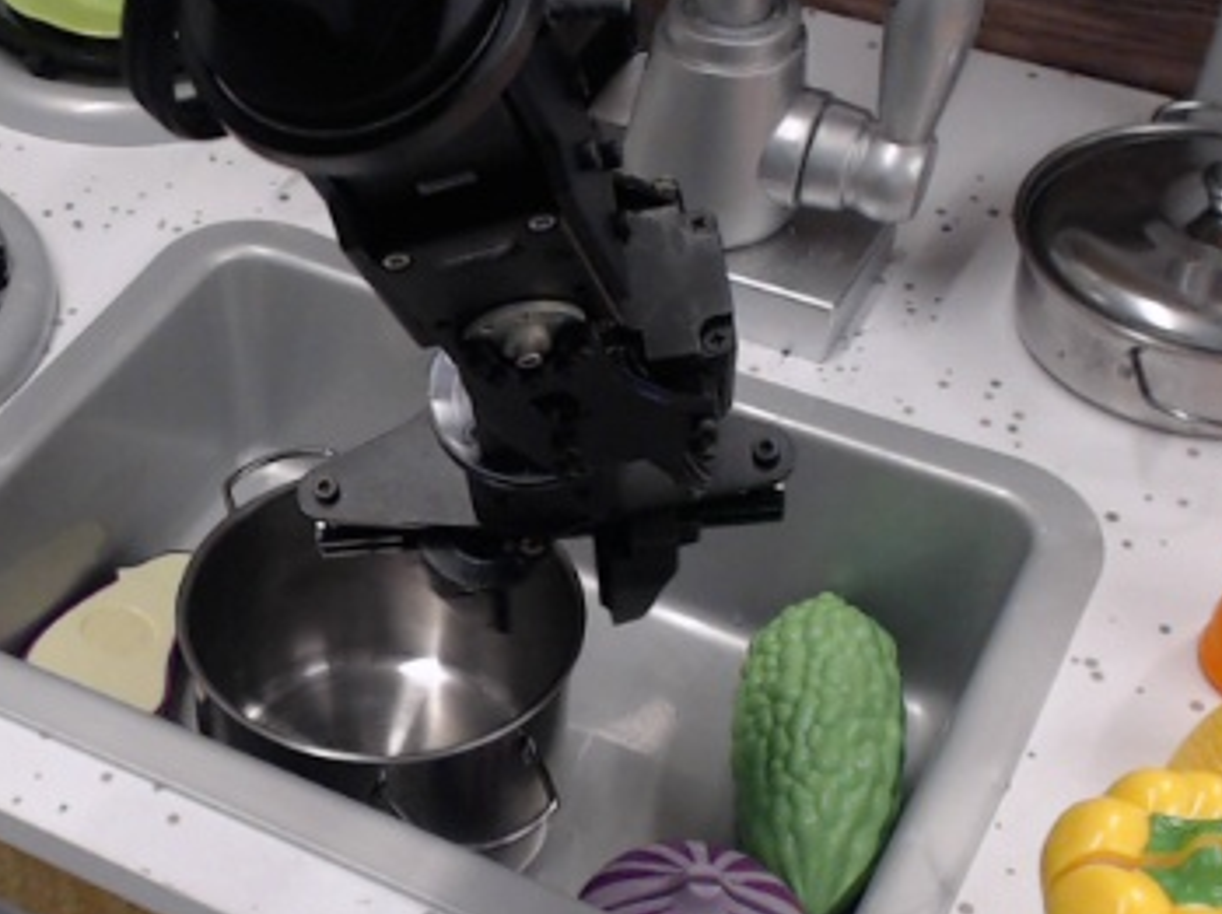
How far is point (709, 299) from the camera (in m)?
0.372
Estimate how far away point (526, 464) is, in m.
0.403
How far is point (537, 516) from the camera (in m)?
0.447
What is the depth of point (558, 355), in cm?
34.5
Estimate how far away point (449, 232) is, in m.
0.312
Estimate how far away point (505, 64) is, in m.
0.277
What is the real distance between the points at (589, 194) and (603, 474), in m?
0.108
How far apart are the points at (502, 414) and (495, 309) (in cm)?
3.2
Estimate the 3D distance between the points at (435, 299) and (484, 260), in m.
0.013
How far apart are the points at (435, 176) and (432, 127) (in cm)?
3.7
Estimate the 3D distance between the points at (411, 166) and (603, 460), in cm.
10.1
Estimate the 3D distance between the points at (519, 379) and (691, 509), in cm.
12.5
